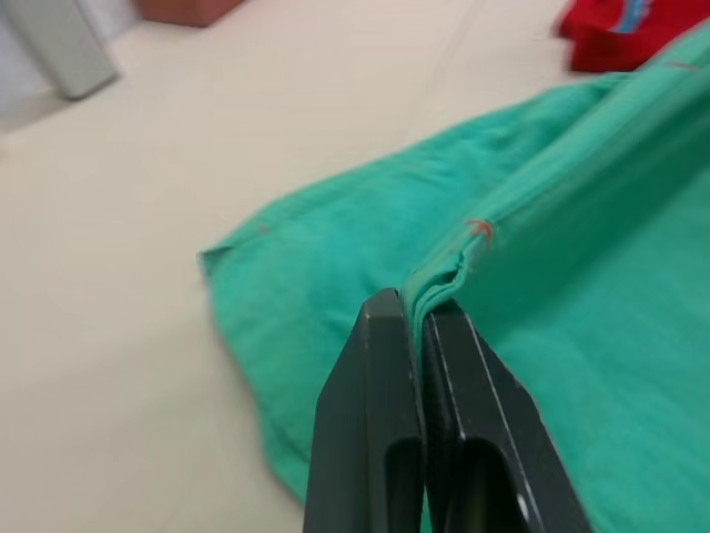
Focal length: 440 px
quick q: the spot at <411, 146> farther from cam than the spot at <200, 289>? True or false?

True

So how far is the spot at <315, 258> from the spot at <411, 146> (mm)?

123 mm

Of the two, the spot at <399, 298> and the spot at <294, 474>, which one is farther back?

The spot at <294, 474>

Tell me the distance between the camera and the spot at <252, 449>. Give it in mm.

194 mm

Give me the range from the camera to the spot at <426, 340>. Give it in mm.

72 mm

